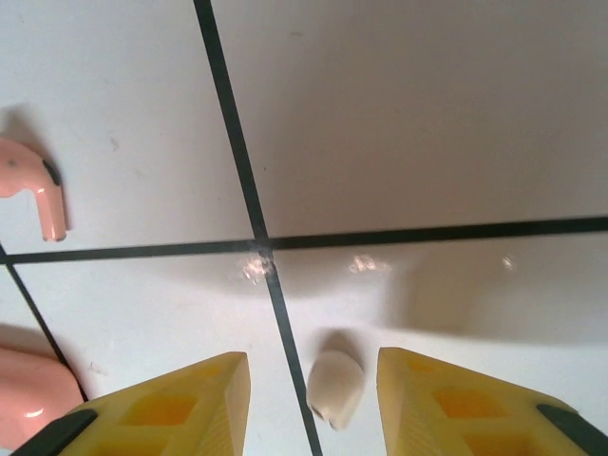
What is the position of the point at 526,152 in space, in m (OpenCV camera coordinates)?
(0.045, -0.016, 0.076)

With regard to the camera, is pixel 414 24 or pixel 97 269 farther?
pixel 97 269

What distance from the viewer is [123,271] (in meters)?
0.119

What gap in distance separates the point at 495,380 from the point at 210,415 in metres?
0.053

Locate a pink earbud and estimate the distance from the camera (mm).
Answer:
(43, 195), 108 mm

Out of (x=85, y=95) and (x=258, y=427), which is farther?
(x=258, y=427)

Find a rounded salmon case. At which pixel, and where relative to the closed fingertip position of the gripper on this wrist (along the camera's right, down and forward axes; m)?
[28, 390], offset (-0.102, 0.024, 0.043)

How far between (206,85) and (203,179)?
2.3 cm

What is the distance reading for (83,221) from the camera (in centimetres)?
11.4

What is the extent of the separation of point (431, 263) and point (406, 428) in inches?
1.53

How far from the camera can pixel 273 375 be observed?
123mm

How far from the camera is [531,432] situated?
5.5 centimetres

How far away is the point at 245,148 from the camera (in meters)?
0.091

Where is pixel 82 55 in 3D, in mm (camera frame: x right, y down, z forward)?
(-54, -43, 91)

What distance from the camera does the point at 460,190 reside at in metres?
0.082

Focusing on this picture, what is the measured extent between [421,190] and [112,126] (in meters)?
0.080

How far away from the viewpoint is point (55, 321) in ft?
0.460

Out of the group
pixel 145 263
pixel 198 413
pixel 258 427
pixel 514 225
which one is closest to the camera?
pixel 198 413

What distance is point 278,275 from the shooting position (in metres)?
0.105
